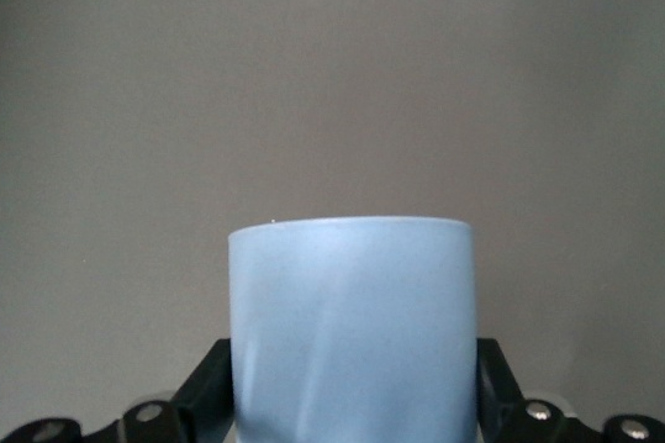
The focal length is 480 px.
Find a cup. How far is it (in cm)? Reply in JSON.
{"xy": [355, 335], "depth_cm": 11.7}
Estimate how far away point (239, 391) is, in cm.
12.9
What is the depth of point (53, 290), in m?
0.504
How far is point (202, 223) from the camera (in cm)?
48.9
